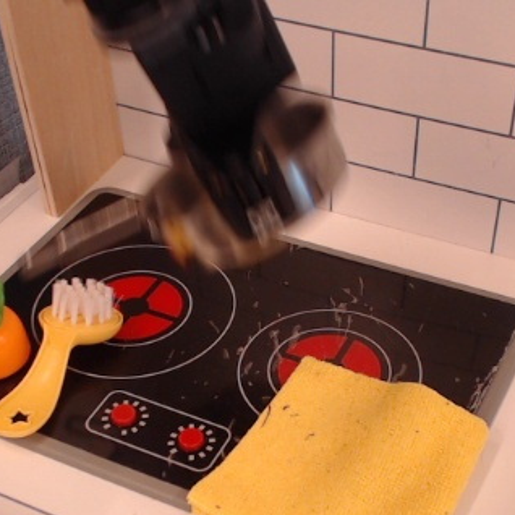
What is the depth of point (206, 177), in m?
0.364
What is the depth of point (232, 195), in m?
0.374
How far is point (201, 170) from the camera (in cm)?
36.7
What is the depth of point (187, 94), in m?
0.346
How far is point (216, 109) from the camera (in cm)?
35.4
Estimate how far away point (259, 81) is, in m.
0.353
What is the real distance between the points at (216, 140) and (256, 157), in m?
0.022
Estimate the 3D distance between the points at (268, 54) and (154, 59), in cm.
4.1
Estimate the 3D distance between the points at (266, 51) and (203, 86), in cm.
2.5
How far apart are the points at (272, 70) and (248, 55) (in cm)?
1.2
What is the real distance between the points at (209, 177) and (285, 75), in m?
0.046
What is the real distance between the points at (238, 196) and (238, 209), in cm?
1.6
